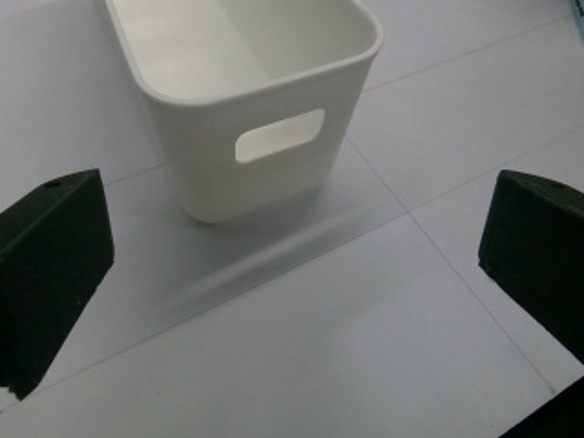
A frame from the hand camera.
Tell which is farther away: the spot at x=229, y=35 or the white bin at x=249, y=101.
the spot at x=229, y=35
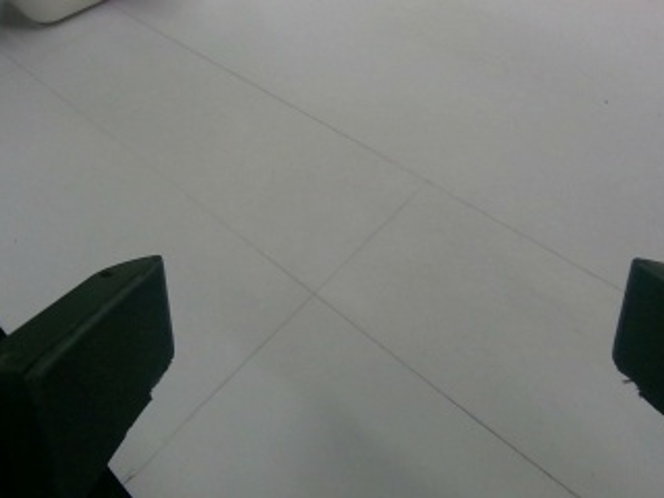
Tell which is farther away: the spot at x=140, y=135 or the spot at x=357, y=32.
the spot at x=357, y=32
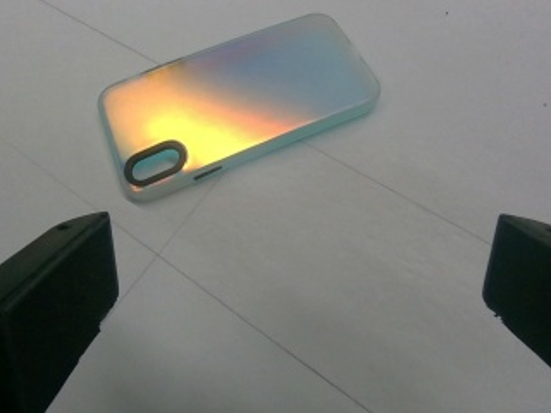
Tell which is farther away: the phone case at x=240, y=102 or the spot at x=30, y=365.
the phone case at x=240, y=102
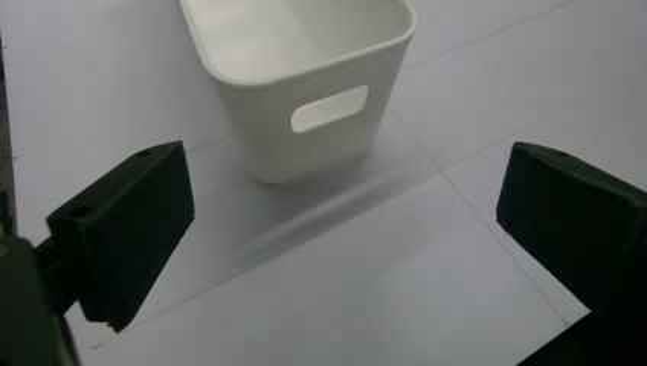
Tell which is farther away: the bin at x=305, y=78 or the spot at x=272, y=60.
the spot at x=272, y=60
